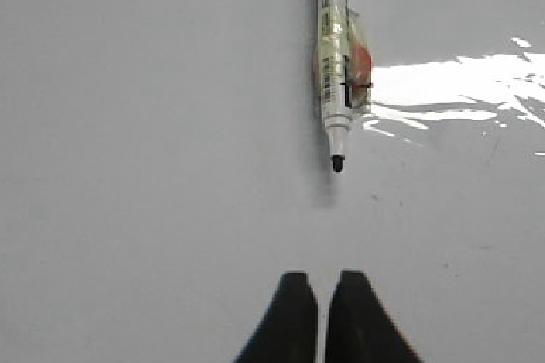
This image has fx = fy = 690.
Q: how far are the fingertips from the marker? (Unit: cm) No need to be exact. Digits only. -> 24
